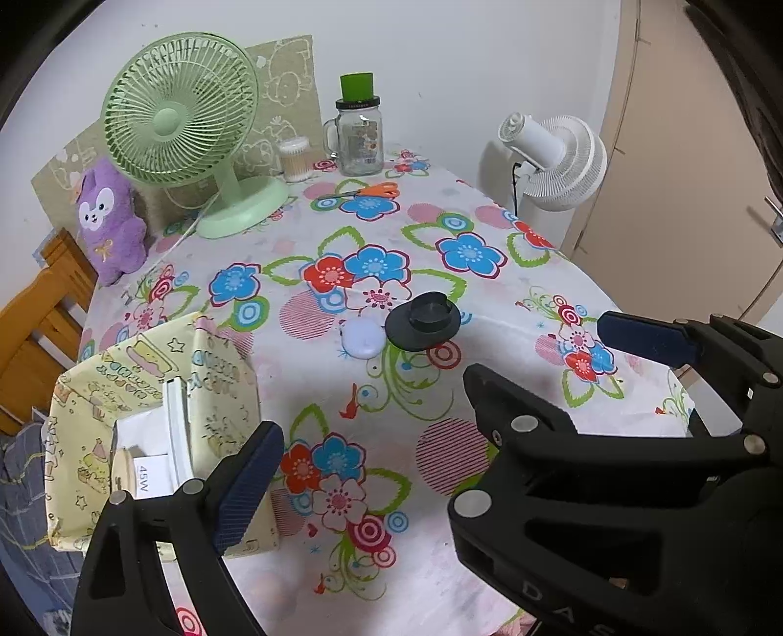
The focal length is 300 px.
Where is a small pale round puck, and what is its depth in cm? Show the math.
Position in the image: (363, 337)
Opposite edges: (341, 338), (385, 338)
Apparent size = 385 - 341 = 44 px
True size ≈ 3.9 cm
Depth = focal length * true size / apparent size = 300 * 3.9 / 44 = 26.6 cm
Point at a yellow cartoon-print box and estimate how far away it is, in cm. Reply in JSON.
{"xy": [215, 371], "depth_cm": 16.6}
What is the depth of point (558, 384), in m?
0.240
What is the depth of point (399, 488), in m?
0.201
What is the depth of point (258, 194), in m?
0.408
